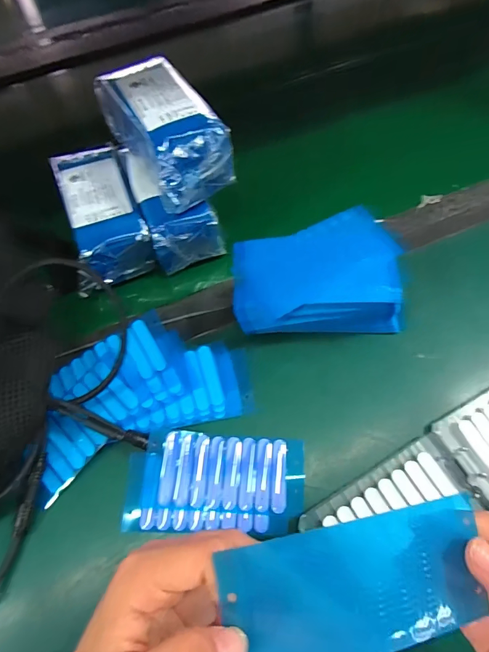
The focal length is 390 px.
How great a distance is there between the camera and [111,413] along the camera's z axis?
30.2 cm

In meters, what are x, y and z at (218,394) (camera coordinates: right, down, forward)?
(-0.021, 0.055, 0.312)

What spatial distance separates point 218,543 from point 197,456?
0.134 meters

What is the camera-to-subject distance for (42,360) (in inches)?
11.60

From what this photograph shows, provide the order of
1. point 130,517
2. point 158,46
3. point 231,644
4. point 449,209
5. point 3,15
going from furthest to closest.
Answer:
point 3,15 > point 158,46 > point 449,209 > point 130,517 > point 231,644

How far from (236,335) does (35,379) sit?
159 mm

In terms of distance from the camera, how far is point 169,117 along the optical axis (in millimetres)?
288

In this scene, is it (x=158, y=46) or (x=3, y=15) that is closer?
(x=158, y=46)

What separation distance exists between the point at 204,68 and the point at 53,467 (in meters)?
0.691

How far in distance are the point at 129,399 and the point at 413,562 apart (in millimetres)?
216

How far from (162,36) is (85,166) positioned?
416 mm

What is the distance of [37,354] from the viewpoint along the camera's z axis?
29.0cm

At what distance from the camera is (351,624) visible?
0.558 ft

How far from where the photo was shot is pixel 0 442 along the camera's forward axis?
27.2 cm

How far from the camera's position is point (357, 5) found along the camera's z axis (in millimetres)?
1369

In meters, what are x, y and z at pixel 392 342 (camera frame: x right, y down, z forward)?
(0.129, 0.015, 0.339)

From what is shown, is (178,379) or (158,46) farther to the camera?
(158,46)

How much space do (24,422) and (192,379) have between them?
0.125 meters

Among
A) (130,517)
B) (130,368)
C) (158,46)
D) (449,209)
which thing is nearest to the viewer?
(130,517)

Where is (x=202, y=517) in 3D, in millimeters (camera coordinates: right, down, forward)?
(-31, 141, 286)

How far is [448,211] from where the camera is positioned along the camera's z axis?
380 millimetres

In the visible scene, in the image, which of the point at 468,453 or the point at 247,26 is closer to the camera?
the point at 468,453

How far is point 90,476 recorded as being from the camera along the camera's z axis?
300mm
